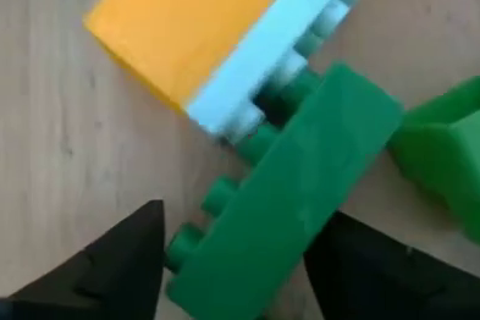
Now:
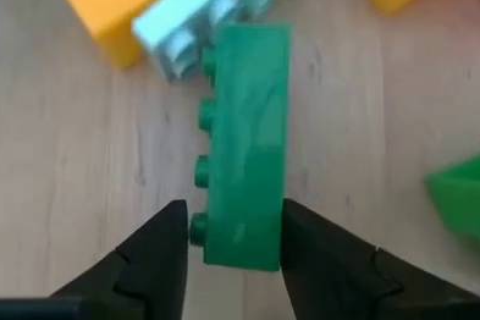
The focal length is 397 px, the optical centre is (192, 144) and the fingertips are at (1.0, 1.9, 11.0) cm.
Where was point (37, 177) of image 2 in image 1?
out of view
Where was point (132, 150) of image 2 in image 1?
[55, 118]
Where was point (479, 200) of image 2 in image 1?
[437, 145]
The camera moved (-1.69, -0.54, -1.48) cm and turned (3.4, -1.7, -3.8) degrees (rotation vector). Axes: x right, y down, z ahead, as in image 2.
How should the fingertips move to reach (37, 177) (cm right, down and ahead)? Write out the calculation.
Same point in image 1: out of view, so can't triangulate
Depth ≈ 13.7 cm
Right of the camera = (x - centre x) × depth / focal length = (37 - 192) × 13.7 / 397 = -5.3 cm
Down from the camera = (y - centre y) × depth / focal length = (177 - 144) × 13.7 / 397 = 1.1 cm
From the fingertips = (right, down, depth) - fingertips = (-5.3, 1.1, 13.7) - (1.0, 1.9, 11.0) = (-6.3, -0.8, 2.7) cm
Is that point where the fingertips would close? no
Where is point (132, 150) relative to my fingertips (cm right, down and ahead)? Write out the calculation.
Same point in image 1: (55, 118)
Lens distortion: small
Without the rotation = (55, 118) rotated by (-3.4, 1.7, 3.8) degrees = (70, 133)
Disparity in x = 70 - 132 = -62 px
Pixels from centre = 70 - 192 = -122 px
Depth = (focal length × move right - pixels from centre × move ahead) / disparity = (397 × (-1.69) - (-122) × (-1.48)) / (-62) = (-670.93 - 180.56) / (-62) = -851.49 / (-62) = 13.7 cm
Right of the camera = (x - centre x) × depth / focal length = (132 - 192) × 13.7 / 397 = -2.1 cm
Down from the camera = (y - centre y) × depth / focal length = (150 - 144) × 13.7 / 397 = 0.2 cm
From the fingertips = (right, down, depth) - fingertips = (-2.1, 0.2, 13.7) - (1.0, 1.9, 11.0) = (-3.1, -1.7, 2.7) cm
Is that point where the fingertips would close? no
